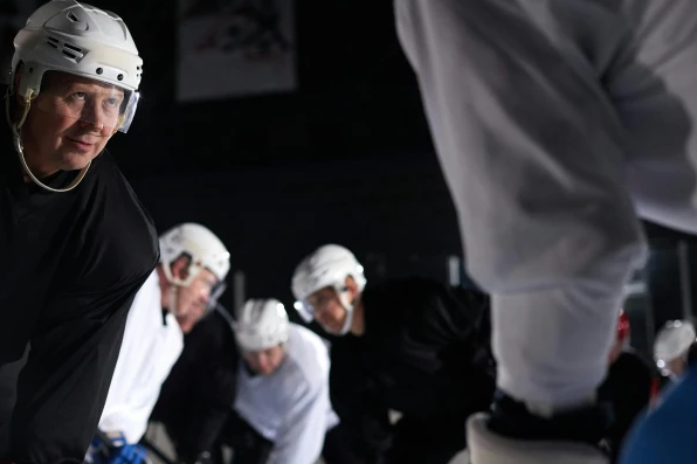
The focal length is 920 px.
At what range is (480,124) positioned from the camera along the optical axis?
0.60 metres

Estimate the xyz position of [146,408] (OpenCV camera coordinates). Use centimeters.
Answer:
(-78, 69, 357)

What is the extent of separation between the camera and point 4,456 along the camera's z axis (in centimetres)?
175

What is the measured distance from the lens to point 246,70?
779 cm

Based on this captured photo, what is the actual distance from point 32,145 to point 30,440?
0.54 metres

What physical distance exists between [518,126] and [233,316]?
6.41 m

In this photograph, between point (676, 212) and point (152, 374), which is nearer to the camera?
point (676, 212)

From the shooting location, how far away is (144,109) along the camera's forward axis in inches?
339

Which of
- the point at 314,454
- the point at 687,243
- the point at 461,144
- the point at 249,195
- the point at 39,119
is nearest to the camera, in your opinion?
the point at 461,144

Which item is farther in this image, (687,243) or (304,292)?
(687,243)

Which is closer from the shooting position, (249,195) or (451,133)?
(451,133)

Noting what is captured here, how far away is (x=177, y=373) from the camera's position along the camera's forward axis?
462 cm

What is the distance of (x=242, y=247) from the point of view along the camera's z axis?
7566mm

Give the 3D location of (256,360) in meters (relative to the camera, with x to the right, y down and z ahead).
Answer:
(-0.49, 0.69, 4.95)

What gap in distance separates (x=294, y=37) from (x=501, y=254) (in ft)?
24.6

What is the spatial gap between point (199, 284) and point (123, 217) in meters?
2.27

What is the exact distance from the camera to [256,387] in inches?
203

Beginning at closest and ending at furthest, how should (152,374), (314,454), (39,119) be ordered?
(39,119) → (152,374) → (314,454)

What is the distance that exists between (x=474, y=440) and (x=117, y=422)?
2895 millimetres

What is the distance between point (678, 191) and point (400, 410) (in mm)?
3310

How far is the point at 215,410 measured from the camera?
4.66 meters

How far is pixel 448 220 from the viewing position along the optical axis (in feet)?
23.6

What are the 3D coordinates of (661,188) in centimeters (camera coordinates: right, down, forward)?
(22, -3, 67)
